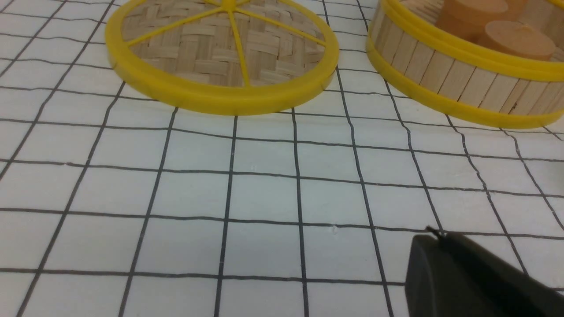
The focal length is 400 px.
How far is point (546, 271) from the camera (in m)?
0.270
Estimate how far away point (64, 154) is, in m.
0.284
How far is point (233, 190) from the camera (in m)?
0.282
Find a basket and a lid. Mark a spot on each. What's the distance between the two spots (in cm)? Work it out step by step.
Basket: pixel (440, 66), depth: about 35.9 cm
Lid: pixel (222, 49), depth: about 36.0 cm
Difference across the image: about 19.7 cm
Depth difference = 36.0 - 35.9 = 0.1 cm
Distance = sqrt(difference across the image^2 + depth difference^2) = sqrt(19.7^2 + 0.1^2) = 19.7 cm
